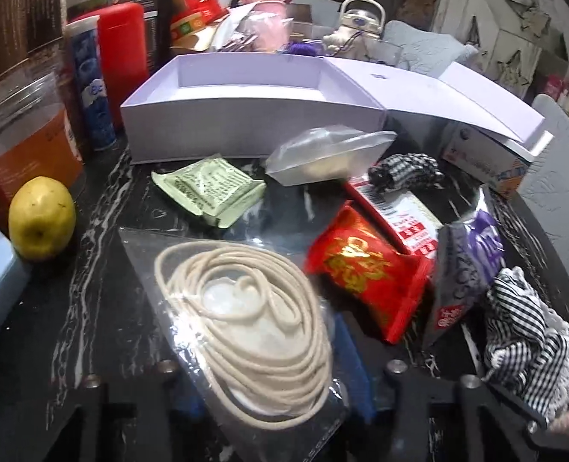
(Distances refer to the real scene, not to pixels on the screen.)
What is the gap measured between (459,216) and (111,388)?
277 mm

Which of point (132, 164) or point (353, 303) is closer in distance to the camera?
point (353, 303)

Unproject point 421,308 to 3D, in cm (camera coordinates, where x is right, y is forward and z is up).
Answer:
(8.5, 14.2, -4.7)

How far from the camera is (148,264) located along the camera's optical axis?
139 millimetres

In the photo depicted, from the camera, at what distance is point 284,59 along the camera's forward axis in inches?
13.14

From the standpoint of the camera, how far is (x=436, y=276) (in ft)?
0.354

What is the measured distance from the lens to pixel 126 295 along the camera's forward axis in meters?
0.126

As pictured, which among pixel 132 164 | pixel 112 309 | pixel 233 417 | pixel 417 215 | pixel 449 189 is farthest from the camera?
pixel 449 189

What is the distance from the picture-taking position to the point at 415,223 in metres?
0.178

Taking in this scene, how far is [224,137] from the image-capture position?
20.2 centimetres

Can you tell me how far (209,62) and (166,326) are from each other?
37.0 centimetres

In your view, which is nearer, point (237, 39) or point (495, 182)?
point (495, 182)

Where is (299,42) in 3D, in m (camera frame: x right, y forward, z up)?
(0.026, 0.338, 0.298)

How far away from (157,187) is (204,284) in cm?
11.2

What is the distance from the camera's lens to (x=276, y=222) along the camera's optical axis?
175 millimetres

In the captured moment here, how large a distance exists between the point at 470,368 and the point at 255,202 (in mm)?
184

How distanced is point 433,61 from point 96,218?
80.5 cm

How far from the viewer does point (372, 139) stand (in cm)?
16.4

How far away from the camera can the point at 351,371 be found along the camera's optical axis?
0.284 feet

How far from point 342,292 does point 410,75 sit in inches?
14.29

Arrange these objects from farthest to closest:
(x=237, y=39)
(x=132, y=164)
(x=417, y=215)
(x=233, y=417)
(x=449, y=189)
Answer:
1. (x=237, y=39)
2. (x=449, y=189)
3. (x=132, y=164)
4. (x=417, y=215)
5. (x=233, y=417)

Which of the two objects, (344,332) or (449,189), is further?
(449,189)

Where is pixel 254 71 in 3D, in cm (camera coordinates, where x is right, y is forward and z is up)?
(-4.3, 34.2, 24.1)
